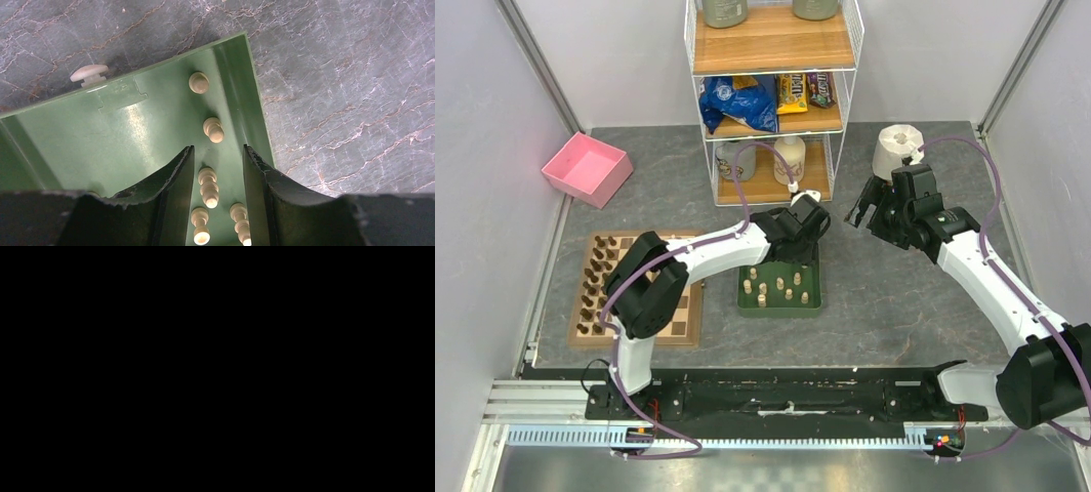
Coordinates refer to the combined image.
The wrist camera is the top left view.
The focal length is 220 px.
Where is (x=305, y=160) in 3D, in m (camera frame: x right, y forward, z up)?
(0.083, 0.216, -0.037)

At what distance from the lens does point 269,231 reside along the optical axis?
67 millimetres

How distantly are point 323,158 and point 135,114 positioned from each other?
18.0 centimetres

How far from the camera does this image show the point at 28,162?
0.566ft

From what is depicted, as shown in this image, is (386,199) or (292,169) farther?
(292,169)

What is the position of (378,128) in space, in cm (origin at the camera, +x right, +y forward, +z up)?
(15.7, 21.9, -0.5)

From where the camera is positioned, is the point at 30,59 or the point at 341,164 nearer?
the point at 30,59

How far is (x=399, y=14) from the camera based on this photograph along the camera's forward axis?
19.0 cm

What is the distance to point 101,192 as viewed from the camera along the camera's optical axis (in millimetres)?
191

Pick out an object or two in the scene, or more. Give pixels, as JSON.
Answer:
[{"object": "green tray", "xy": [238, 76]}]

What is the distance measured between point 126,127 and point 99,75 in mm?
56

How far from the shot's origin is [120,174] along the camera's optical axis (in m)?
0.189

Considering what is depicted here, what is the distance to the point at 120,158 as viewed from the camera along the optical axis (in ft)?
0.608

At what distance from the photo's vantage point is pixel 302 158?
215 mm

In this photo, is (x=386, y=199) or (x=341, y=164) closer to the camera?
(x=386, y=199)

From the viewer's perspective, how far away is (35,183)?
0.176 metres

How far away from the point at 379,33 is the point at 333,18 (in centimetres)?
4.7

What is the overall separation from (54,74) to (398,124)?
310 mm
